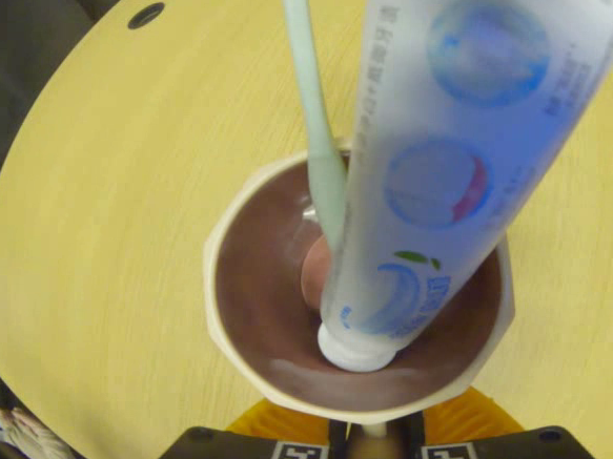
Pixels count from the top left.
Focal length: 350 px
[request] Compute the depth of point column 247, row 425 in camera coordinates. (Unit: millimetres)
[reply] 87 mm.
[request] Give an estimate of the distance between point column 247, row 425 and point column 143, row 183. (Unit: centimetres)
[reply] 23.2 cm.
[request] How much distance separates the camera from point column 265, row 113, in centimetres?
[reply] 23.8 cm.
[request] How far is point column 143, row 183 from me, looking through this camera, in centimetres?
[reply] 25.6 cm.
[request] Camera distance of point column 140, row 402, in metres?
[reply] 0.228 m.
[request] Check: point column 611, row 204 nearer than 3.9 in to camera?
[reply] No.
